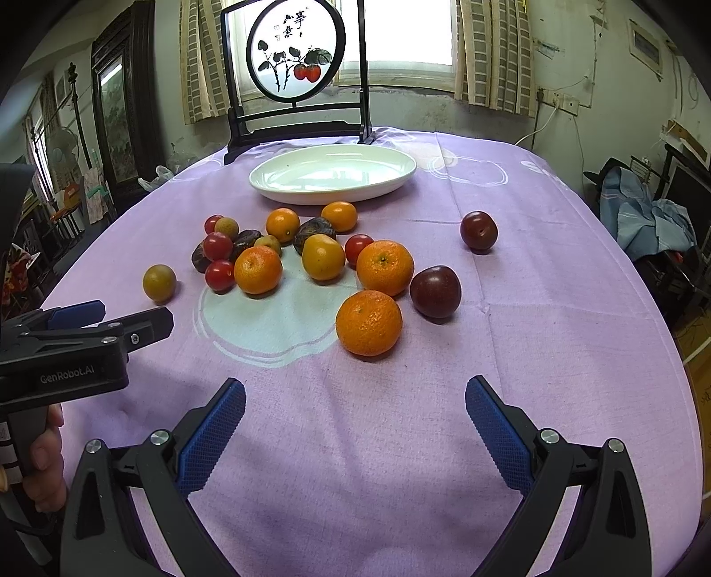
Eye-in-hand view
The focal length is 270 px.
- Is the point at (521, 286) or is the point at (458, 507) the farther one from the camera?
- the point at (521, 286)
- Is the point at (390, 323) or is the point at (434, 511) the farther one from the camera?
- the point at (390, 323)
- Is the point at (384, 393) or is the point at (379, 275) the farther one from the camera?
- the point at (379, 275)
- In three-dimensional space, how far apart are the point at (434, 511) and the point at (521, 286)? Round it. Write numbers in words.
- twenty centimetres
